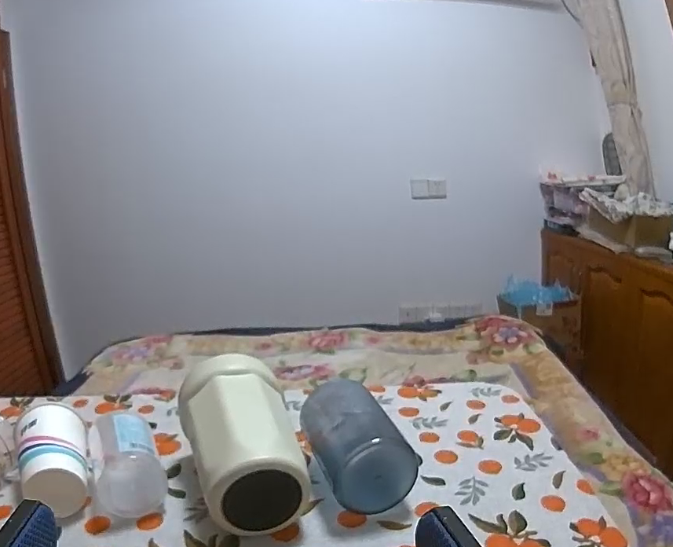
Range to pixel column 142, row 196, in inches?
86.6
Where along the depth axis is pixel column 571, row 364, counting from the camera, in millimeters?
1878
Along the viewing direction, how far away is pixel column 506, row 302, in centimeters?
202.4
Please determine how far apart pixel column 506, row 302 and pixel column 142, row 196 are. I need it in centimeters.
174.2
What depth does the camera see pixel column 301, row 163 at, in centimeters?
222.8
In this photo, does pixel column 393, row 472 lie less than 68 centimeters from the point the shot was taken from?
yes
